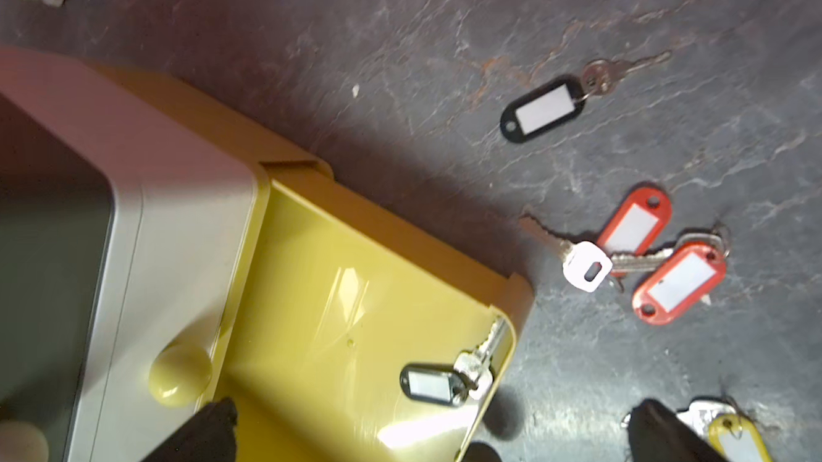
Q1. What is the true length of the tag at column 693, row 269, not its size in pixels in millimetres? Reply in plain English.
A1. About 49 mm.

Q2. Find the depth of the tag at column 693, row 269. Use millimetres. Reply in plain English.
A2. The depth is 206 mm.

